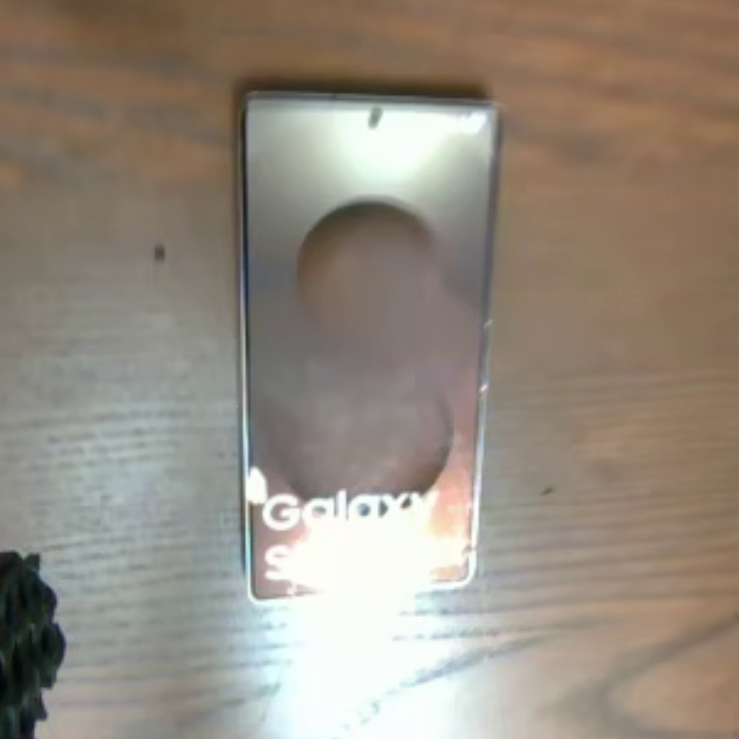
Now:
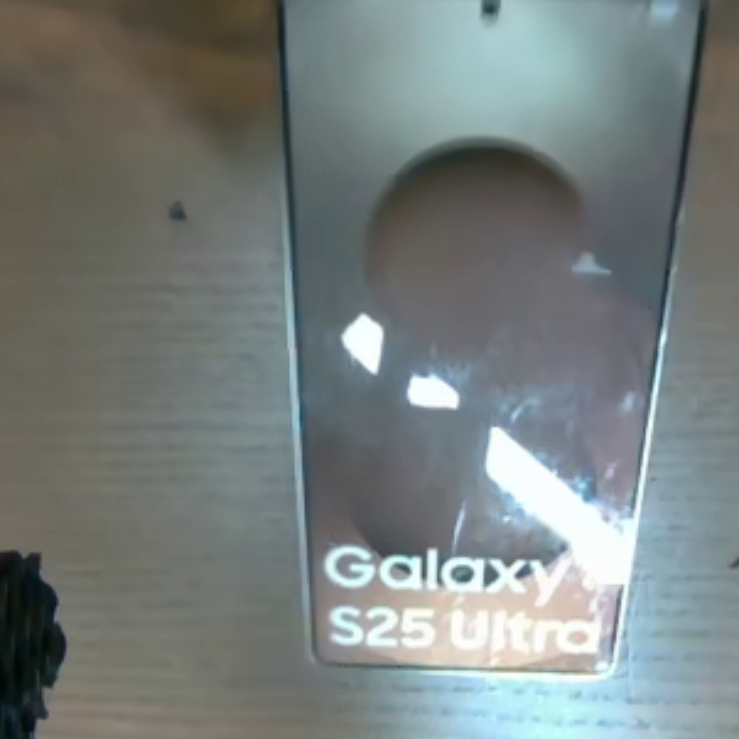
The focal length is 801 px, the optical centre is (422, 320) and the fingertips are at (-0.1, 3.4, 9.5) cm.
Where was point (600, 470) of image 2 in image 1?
[456, 422]
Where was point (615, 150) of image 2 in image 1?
[452, 205]
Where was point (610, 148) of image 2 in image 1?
[449, 204]
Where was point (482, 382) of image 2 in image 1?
[377, 364]
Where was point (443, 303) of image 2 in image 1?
[349, 309]
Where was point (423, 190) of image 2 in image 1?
[333, 232]
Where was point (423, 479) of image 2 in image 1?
[334, 439]
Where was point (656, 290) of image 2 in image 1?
[481, 297]
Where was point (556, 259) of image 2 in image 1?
[420, 277]
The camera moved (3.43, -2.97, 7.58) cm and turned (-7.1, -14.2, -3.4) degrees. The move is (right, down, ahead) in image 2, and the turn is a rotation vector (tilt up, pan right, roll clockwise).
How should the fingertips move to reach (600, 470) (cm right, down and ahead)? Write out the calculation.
Same point in image 1: (456, 422)
Lens distortion: small
Without the rotation = (456, 422) rotated by (7.1, 14.2, 3.4) degrees = (657, 332)
Parallax in y = 332 - 470 = -138 px
Pixels from centre = 332 - 320 = 12 px
Depth = (focal length * move down - pixels from centre * move ahead) / parallax = (801 * (-2.97) - 12 * 7.58) / (-138) = (-2378.97 - 90.96) / (-138) = -2469.93 / (-138) = 17.9 cm
Right of the camera = (x - centre x) * depth / focal length = (600 - 422) * 17.9 / 801 = 4.0 cm
Down from the camera = (y - centre y) * depth / focal length = (470 - 320) * 17.9 / 801 = 3.4 cm
From the fingertips = (right, down, depth) - fingertips = (4.0, 3.4, 17.9) - (-0.1, 3.4, 9.5) = (4.1, 0.0, 8.4) cm
Between the fingers? no
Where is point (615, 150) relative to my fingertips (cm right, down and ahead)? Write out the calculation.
Same point in image 1: (452, 205)
Lens distortion: small
Without the rotation = (452, 205) rotated by (7.1, 14.2, 3.4) degrees = (671, 102)
Parallax in x = 671 - 615 = 56 px
Pixels from centre = 671 - 422 = 249 px
Depth = (focal length * move right - pixels from centre * move ahead) / parallax = (801 * 3.43 - 249 * 7.58) / 56 = (2747.43 - 1887.42) / 56 = 860.01 / 56 = 15.4 cm
Right of the camera = (x - centre x) * depth / focal length = (615 - 422) * 15.4 / 801 = 3.7 cm
Down from the camera = (y - centre y) * depth / focal length = (150 - 320) * 15.4 / 801 = -3.3 cm
From the fingertips = (right, down, depth) - fingertips = (3.7, -3.3, 15.4) - (-0.1, 3.4, 9.5) = (3.8, -6.7, 5.9) cm
Between the fingers? no
